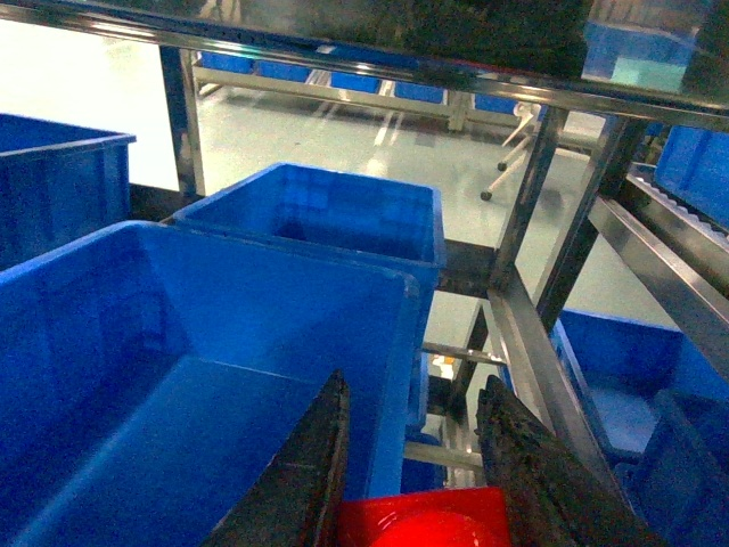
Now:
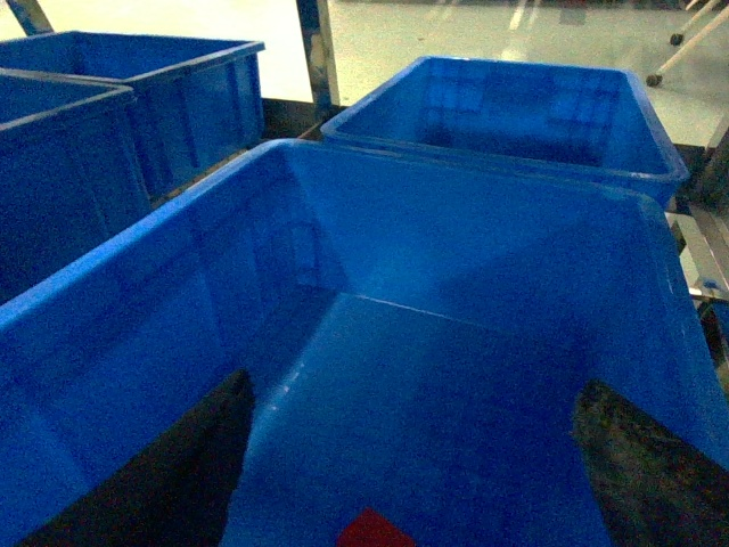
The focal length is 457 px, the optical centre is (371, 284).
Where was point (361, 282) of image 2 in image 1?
[202, 346]
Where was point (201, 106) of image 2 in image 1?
[63, 186]
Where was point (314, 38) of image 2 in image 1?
[184, 135]
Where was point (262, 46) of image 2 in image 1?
[134, 138]
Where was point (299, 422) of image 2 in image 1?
[127, 465]
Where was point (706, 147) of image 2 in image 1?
[495, 248]
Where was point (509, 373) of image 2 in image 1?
hidden
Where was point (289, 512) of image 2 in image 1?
[106, 541]
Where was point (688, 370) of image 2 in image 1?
[392, 381]
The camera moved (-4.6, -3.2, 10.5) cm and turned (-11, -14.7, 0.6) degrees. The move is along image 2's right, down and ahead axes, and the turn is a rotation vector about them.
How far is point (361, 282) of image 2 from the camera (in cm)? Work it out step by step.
Same point in image 1: (202, 346)
Lens distortion: small
With the camera's turn undone = (202, 346) rotated by (11, 14.7, -0.6) degrees = (327, 257)
Parallax in x = 327 - 361 = -34 px
Pixels from centre = 327 - 371 = -44 px
Depth = (focal length * move right - pixels from centre * move ahead) / parallax = (457 * (-4.6) - (-44) * 10.5) / (-34) = (-2102.2 - (-462)) / (-34) = -1640.2 / (-34) = 48.2 cm
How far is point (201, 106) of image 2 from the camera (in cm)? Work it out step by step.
Same point in image 1: (63, 186)
Lens distortion: small
With the camera's turn undone = (63, 186) rotated by (11, 14.7, -0.6) degrees = (198, 110)
Parallax in y = 110 - 106 = 4 px, too small to triangulate
Depth ≈ 73.6 cm
